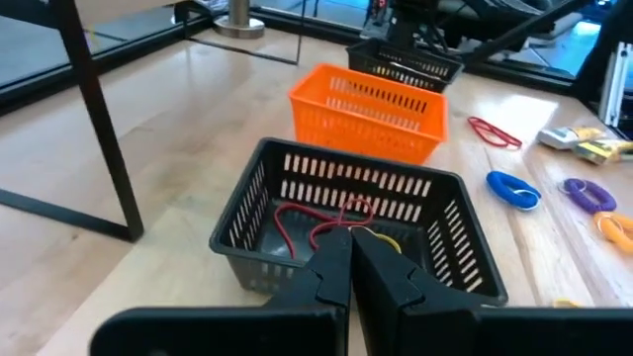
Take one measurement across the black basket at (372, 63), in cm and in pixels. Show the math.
Real span ≈ 16.9 cm
Edge pixels: (348, 50), (455, 77)
Span in the image = √((455 - 348)² + (77 - 50)²) = 110 px
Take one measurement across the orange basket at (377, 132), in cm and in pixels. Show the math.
Real span ≈ 15.0 cm
Edge pixels: (290, 98), (447, 130)
Span in the image = √((447 - 290)² + (130 - 98)²) = 160 px
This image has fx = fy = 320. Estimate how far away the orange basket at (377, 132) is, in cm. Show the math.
Depth = focal length · real span / span in the image = 320 · 15.0 / 160 = 30.0 cm
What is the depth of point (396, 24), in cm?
62.2
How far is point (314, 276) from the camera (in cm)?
6.9
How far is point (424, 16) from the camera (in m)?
0.61
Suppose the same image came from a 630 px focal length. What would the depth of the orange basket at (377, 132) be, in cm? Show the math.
Depth = focal length · real span / span in the image = 630 · 15.0 / 160 = 59.1 cm
